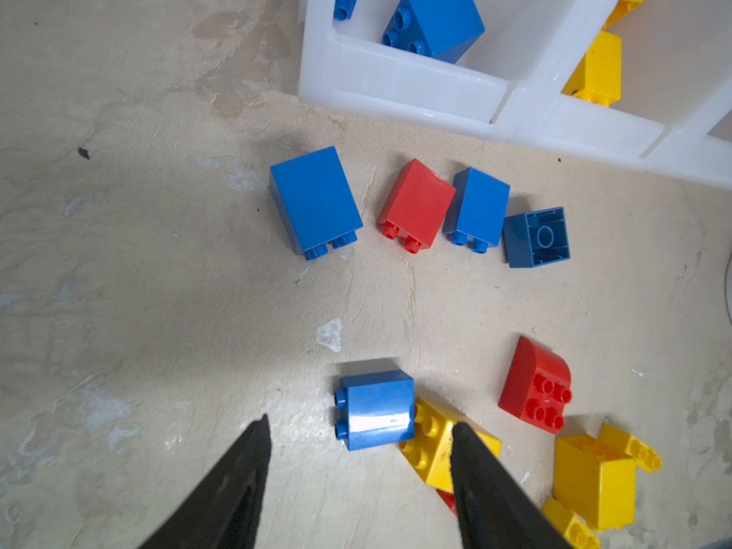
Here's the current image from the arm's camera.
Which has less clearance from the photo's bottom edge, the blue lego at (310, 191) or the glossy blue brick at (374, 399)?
the glossy blue brick

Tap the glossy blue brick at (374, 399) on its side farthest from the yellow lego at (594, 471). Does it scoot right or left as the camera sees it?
right

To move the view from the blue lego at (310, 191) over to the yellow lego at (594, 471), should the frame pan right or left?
right

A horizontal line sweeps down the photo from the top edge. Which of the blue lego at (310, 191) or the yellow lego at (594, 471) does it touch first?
the blue lego

